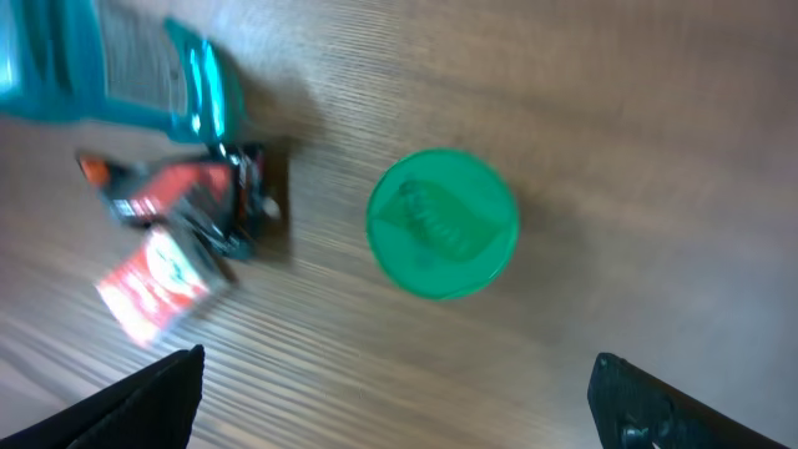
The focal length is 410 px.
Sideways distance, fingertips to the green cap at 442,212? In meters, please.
0.02 meters to the right
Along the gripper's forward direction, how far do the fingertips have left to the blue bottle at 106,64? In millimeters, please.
134 millimeters
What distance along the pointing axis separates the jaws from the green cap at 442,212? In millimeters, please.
87 millimeters
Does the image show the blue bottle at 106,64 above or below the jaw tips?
above
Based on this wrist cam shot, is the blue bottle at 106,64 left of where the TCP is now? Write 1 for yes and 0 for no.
1
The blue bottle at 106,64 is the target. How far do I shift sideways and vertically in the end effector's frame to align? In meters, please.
0.14 meters to the left, then 0.06 meters up
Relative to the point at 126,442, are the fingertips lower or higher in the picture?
higher
